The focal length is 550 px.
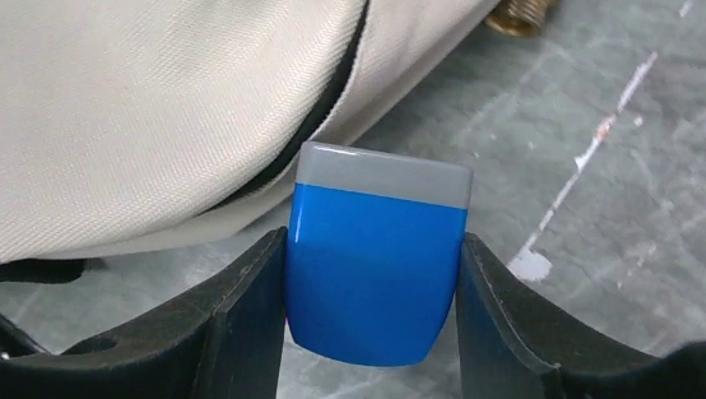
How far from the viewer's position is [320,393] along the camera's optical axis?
20.5 cm

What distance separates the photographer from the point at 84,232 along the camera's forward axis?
0.158m

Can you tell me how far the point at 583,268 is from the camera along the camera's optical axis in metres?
0.192

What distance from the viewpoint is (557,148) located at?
19.4 centimetres

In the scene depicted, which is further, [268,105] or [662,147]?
[662,147]

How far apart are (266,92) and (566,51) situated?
0.113 m

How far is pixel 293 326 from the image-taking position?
13.5 centimetres

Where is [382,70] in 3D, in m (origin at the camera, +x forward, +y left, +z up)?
(0.145, -0.008, 0.034)

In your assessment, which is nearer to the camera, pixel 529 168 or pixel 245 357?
pixel 245 357

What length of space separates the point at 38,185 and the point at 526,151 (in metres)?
0.157

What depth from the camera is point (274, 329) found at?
0.125 metres

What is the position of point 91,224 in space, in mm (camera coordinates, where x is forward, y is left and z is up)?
(157, 71, -7)

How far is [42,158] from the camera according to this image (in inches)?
6.67

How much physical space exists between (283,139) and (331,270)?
0.123 ft

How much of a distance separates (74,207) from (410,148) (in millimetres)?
109

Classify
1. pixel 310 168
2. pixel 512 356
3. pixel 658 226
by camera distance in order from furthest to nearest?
pixel 658 226 > pixel 310 168 > pixel 512 356

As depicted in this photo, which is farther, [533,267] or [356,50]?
[533,267]

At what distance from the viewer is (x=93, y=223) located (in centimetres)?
15.7

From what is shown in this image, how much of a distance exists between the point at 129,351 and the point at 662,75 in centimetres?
19.2

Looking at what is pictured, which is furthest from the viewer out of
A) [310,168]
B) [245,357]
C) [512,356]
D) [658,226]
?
[658,226]

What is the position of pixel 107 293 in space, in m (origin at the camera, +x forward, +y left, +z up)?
(0.218, 0.092, -0.035)

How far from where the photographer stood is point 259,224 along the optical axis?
209 mm

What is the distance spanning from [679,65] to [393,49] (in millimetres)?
116
